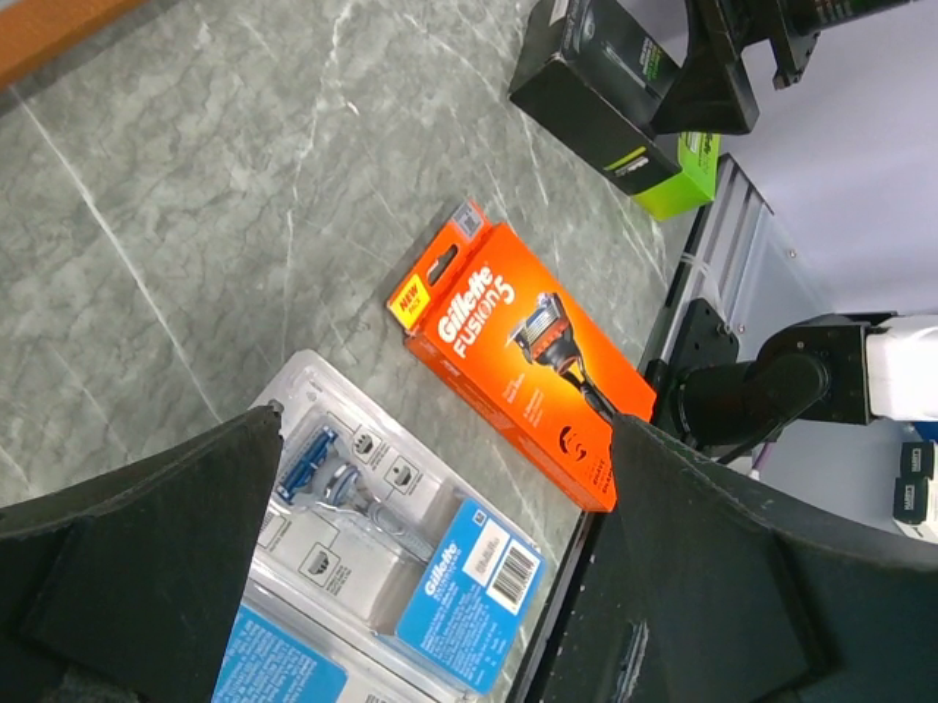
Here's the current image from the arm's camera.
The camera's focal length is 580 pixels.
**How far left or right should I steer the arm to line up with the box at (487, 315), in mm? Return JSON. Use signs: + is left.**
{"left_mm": -16}

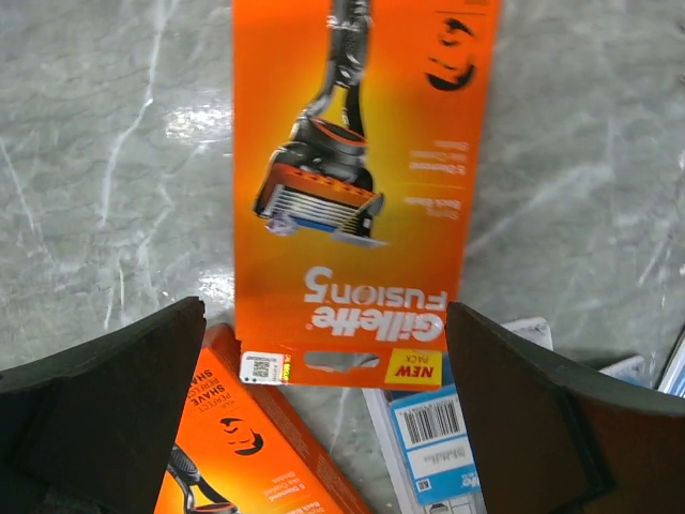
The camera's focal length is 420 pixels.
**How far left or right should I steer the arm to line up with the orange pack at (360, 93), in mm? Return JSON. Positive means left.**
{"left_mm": -12}

